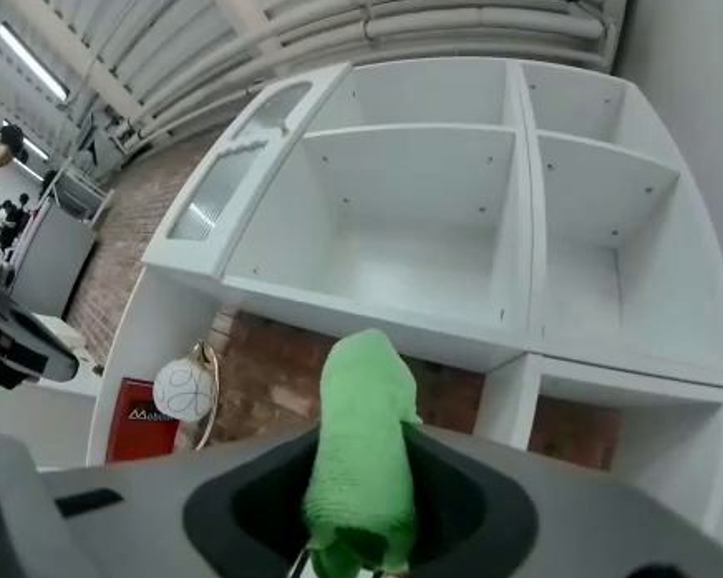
<question>depth of the surface at (208, 242)
(in mm)</question>
<answer>377 mm</answer>
<question>Can the camera see the cloth right now? Yes or no?</question>
<answer>yes</answer>
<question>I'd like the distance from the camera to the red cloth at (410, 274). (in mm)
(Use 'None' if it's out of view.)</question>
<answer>None</answer>
